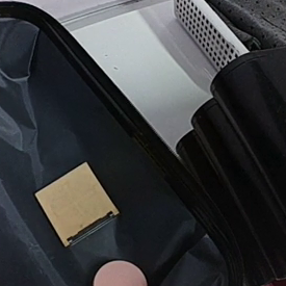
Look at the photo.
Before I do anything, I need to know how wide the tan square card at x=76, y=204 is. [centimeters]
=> Somewhere near 6.7 centimeters.
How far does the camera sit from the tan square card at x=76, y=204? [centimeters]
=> 36.2 centimeters from the camera.
